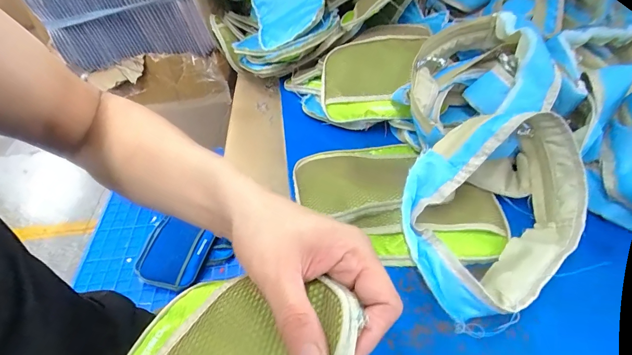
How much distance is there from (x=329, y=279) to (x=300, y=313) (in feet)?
0.10

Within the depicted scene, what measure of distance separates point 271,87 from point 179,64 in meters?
0.38

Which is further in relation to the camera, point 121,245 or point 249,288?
point 121,245

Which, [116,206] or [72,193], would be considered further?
[72,193]

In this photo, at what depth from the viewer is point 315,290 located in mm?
220

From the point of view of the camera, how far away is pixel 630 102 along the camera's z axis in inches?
16.66

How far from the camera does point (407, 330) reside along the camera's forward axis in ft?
1.05

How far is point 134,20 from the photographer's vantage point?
0.86 metres

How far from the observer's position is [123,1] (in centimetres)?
83.0

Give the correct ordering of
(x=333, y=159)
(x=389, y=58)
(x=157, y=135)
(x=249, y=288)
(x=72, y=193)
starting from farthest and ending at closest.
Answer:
(x=72, y=193)
(x=389, y=58)
(x=333, y=159)
(x=157, y=135)
(x=249, y=288)

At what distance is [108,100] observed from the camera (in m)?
0.33

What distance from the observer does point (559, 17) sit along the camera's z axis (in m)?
0.63

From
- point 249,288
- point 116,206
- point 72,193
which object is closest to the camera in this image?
point 249,288

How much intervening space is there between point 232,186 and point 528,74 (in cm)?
37.7

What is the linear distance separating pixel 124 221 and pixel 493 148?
0.84 metres

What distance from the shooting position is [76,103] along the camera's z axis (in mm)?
301

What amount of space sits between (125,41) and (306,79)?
586mm

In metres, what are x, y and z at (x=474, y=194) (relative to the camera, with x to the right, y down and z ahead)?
(0.192, 0.021, 0.416)

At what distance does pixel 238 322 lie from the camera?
0.21 m

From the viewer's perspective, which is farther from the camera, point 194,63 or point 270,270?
point 194,63

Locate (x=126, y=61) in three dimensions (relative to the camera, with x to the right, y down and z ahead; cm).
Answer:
(-50.4, -30.8, 91.3)

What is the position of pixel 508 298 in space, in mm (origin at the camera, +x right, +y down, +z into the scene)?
(170, 107, 305)

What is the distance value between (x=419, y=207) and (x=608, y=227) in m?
0.23
